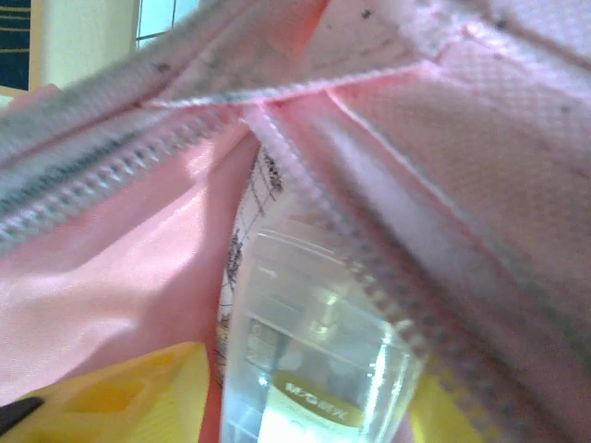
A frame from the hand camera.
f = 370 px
**Question:** What's the distance from my viewpoint to point <429, 430>? Answer in centimetres.
**Answer:** 7.5 cm

**Question:** 91 cm: is point <39, 34> farther than that from the camera?
**Answer:** Nope

**Question:** Of point <128, 31> and point <32, 401>, which is a longer way from the camera?
**Answer:** Point <128, 31>

**Question:** Can you tell how far point <115, 381> is from the camera? Answer in centimetres.
**Answer:** 7.1 cm

**Question:** How far does the camera sit from point <155, 365>? Answer in centimetres.
**Answer:** 7.8 cm

**Question:** Give the 3D distance separating point <429, 430> and point <128, 31>. Answer in centimetres.
**Answer:** 63.2 cm

**Question:** Find the depth of point <186, 379>. Answer in centimetres.
**Answer:** 7.8 cm

